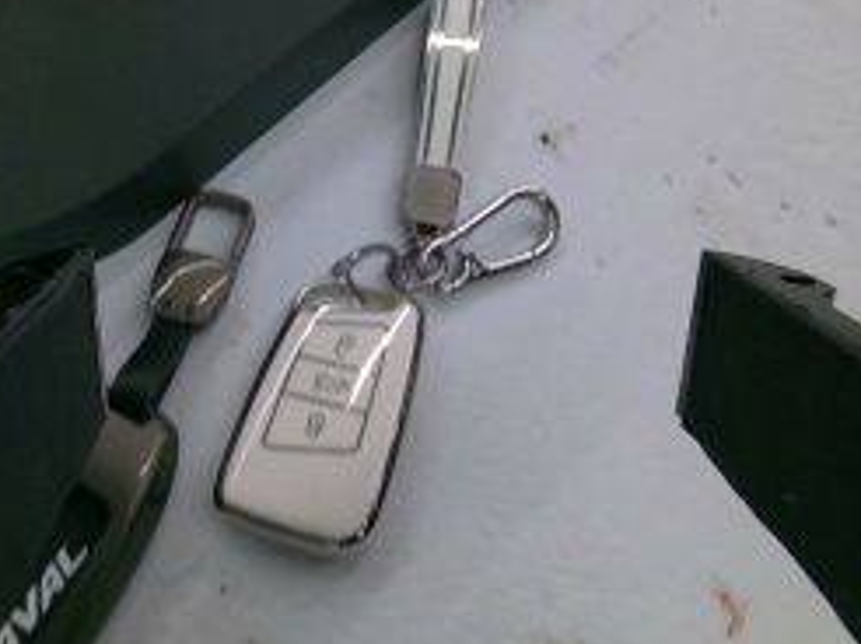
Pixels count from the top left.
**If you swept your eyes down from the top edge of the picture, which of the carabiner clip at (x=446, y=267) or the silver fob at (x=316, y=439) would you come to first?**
the carabiner clip

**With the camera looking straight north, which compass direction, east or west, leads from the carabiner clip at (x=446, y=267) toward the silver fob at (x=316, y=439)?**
west

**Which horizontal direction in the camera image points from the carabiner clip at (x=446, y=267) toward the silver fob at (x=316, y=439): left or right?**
left

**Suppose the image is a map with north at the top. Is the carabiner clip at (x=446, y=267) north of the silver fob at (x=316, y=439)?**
yes

